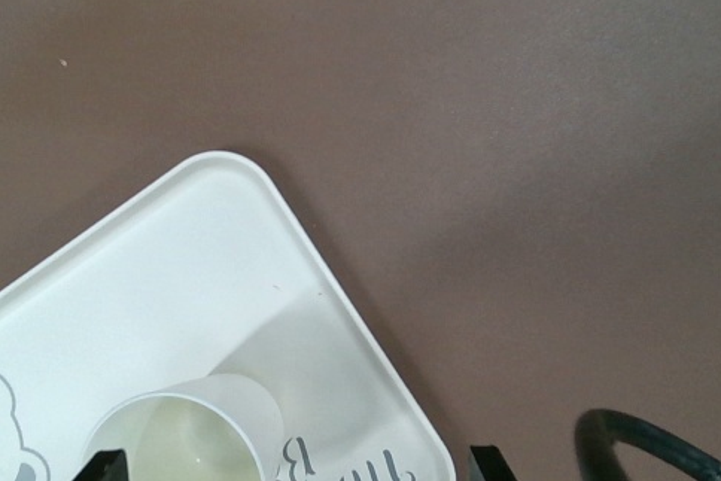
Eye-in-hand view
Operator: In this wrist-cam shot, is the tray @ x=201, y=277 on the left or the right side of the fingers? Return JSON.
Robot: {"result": "left"}
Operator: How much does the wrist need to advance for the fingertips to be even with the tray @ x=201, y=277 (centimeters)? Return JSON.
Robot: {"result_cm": 13.9}
